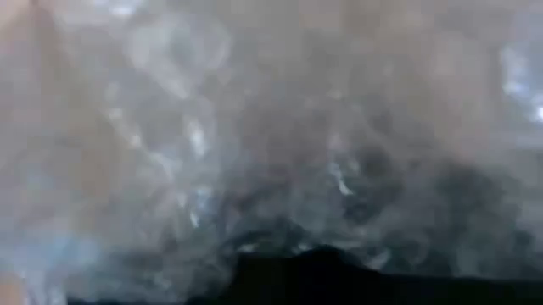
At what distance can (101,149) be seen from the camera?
12.2 cm

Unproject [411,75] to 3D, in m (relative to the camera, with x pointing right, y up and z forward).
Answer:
(0.054, 0.030, 0.106)

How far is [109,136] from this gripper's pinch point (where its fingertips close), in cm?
8.7

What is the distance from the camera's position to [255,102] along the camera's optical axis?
0.110m

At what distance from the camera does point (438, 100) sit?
4.15 inches

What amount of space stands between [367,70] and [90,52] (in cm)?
10.9

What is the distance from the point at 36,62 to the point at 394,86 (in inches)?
5.55

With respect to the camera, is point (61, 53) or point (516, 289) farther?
point (61, 53)

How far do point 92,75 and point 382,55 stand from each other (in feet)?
0.381

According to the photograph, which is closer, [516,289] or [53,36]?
[516,289]

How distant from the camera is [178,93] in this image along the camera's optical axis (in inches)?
4.45

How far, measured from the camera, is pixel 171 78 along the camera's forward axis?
11.1 centimetres

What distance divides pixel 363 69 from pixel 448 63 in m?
0.033

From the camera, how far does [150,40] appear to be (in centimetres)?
10.5

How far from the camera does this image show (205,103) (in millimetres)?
113

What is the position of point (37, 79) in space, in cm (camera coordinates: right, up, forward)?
(-9.4, 3.0, 11.0)

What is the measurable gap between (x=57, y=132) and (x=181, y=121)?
0.055 m

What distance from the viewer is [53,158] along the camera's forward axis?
12.1 cm

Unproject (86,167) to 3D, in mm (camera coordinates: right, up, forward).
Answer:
(-83, -6, 123)

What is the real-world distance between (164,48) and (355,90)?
0.077 metres

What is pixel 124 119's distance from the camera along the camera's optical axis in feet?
0.389

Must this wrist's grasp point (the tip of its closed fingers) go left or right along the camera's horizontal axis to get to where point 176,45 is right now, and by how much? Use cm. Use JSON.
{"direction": "left", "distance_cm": 4.7}

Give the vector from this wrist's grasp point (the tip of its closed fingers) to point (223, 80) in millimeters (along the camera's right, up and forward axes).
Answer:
(-29, 48, 0)
